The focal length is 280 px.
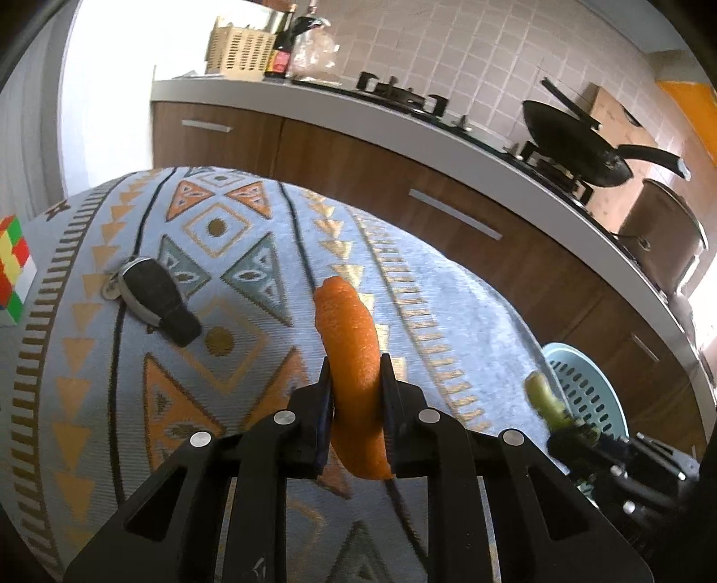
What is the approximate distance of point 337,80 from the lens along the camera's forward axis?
0.70 meters

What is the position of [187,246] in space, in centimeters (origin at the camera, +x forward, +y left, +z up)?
(17.1, 12.5, 3.7)

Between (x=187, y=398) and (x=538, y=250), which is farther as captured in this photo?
(x=538, y=250)

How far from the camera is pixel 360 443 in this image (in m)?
0.09

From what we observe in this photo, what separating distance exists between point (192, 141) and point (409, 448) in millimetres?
615

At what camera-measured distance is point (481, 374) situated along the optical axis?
18.5cm

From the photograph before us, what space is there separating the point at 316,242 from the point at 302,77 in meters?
0.76

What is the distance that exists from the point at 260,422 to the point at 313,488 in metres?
0.06

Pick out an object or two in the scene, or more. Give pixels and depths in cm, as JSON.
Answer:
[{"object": "black car key", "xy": [155, 301], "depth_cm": 12.3}, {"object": "orange peel", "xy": [352, 354], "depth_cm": 10.4}]

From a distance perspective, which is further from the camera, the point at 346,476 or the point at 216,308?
the point at 216,308

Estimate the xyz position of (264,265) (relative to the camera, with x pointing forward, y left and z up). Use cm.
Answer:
(18.4, 6.6, 2.2)

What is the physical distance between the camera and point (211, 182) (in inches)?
9.21

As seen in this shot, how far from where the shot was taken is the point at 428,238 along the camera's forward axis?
398mm

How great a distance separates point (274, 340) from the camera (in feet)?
0.49

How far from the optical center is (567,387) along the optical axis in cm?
36.7

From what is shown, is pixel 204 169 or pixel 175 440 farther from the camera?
pixel 204 169

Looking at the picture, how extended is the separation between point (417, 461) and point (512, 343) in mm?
194

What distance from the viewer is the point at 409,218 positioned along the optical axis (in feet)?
1.28
